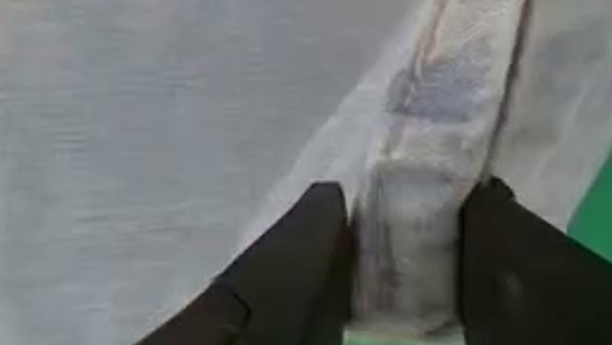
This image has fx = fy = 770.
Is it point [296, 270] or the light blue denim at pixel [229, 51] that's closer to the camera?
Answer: Point [296, 270]
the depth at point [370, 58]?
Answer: 27.4 cm
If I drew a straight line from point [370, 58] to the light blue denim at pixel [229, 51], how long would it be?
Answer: 5.2 cm
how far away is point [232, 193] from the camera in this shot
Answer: 28.5 cm
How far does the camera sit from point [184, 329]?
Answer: 6.7 cm
